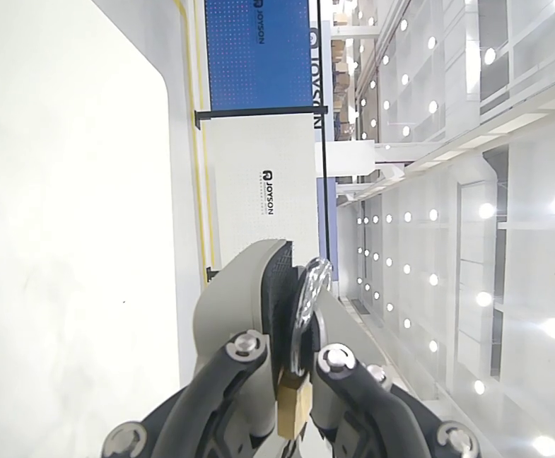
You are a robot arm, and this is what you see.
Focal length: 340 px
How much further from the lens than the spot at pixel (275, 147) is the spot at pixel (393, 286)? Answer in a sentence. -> The depth gap between the spot at pixel (275, 147) and the farther spot at pixel (393, 286) is 24 feet.
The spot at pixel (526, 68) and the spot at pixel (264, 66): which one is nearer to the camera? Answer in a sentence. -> Looking at the spot at pixel (526, 68) and the spot at pixel (264, 66), the camera sits closer to the spot at pixel (264, 66).
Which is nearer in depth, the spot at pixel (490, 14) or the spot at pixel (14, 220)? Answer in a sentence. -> Measured from the camera, the closer of the spot at pixel (490, 14) and the spot at pixel (14, 220) is the spot at pixel (14, 220).
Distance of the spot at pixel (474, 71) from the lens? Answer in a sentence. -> The image puts the spot at pixel (474, 71) at a depth of 22 feet.
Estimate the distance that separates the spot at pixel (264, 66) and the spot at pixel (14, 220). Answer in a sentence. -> The vector from the spot at pixel (264, 66) to the spot at pixel (14, 220) has a length of 11 feet.
